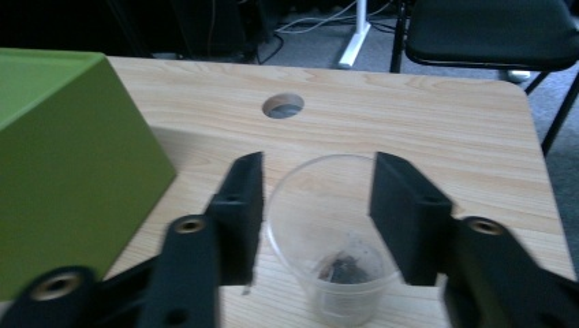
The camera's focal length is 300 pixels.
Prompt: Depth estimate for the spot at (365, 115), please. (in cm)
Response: 31.8 cm

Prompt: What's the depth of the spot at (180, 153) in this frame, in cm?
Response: 31.8 cm

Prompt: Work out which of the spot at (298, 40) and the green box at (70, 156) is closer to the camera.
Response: the green box at (70, 156)

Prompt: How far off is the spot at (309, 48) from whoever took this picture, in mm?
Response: 1686 mm

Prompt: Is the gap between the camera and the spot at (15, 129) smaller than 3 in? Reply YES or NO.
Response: NO

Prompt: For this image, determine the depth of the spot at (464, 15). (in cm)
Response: 79.3 cm

